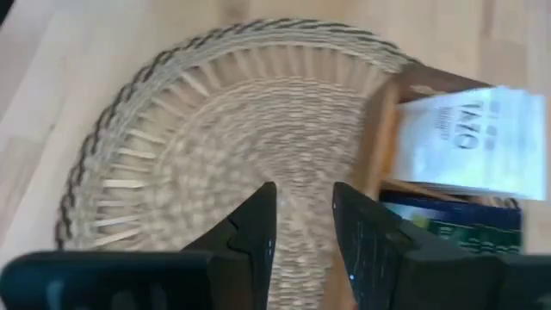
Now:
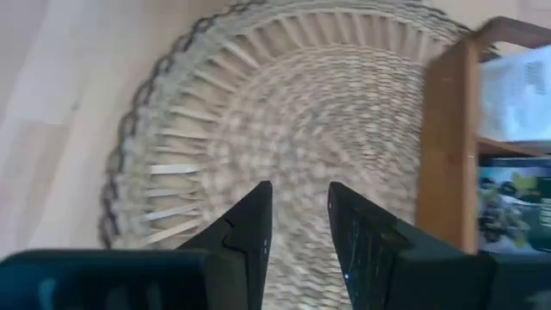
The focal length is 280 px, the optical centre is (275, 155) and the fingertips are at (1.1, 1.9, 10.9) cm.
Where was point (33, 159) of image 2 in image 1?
[12, 170]
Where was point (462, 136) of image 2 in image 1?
[368, 172]
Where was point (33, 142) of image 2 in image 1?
[14, 155]
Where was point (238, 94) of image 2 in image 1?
[187, 120]
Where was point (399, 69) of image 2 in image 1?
[341, 101]
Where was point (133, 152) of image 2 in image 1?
[90, 168]
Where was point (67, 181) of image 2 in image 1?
[35, 190]
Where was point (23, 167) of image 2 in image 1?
[4, 176]
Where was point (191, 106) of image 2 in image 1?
[145, 129]
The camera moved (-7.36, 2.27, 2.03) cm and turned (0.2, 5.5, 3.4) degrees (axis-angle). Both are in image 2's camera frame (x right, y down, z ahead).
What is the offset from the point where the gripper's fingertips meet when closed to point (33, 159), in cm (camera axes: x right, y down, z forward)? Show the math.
Match in image 1: (12, 170)
Lens distortion: small
Corrected for the turn = (12, 170) rotated by (-0.2, -5.5, -3.4) degrees = (-42, 191)
Disparity in x = -42 - 33 = -75 px
Pixels from centre = -42 - 275 = -317 px
Depth = (focal length * move right - pixels from centre * move ahead) / disparity = (280 * (-7.36) - (-317) * 2.03) / (-75) = (-2060.8 - (-643.51)) / (-75) = -1417.29 / (-75) = 18.9 cm
Right of the camera ~ -16.6 cm
Down from the camera ~ 0.3 cm
From the fingertips = (right, down, depth) - fingertips = (-16.6, 0.3, 18.9) - (1.1, 1.9, 10.9) = (-17.7, -1.6, 8.0) cm
Between the fingers? no
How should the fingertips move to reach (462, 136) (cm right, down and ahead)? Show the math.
Match in image 1: (368, 172)
Lens distortion: small
Corrected for the turn = (368, 172) rotated by (-0.2, -5.5, -3.4) degrees = (340, 168)
Disparity in x = 340 - 462 = -122 px
Pixels from centre = 340 - 275 = 65 px
Depth = (focal length * move right - pixels from centre * move ahead) / disparity = (280 * (-7.36) - 65 * 2.03) / (-122) = (-2060.8 - 131.95) / (-122) = -2192.75 / (-122) = 18.0 cm
Right of the camera ~ 12.2 cm
Down from the camera ~ -1.3 cm
From the fingertips = (right, down, depth) - fingertips = (12.2, -1.3, 18.0) - (1.1, 1.9, 10.9) = (11.1, -3.2, 7.1) cm
Between the fingers? no
